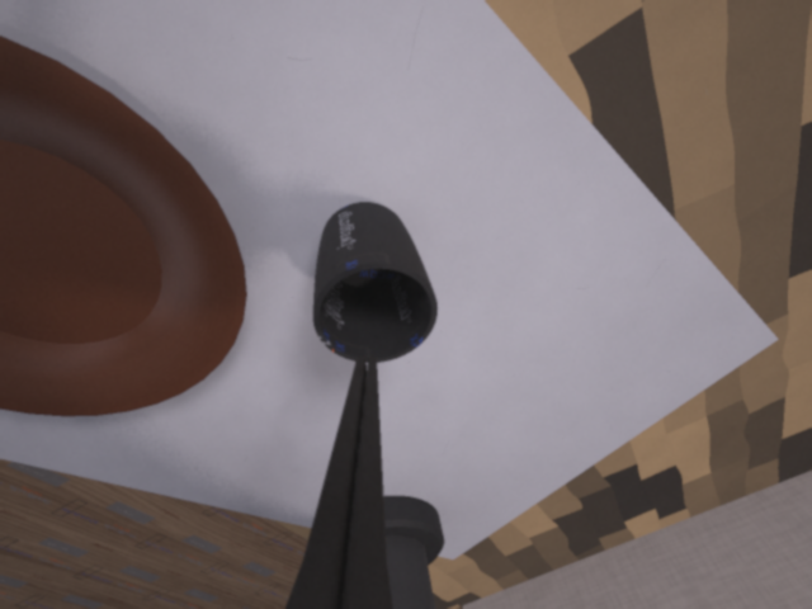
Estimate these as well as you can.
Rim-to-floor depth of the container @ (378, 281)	4.3 cm
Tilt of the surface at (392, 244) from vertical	1 deg
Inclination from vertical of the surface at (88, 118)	75 deg
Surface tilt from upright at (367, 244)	1 deg
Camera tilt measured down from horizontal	53 deg
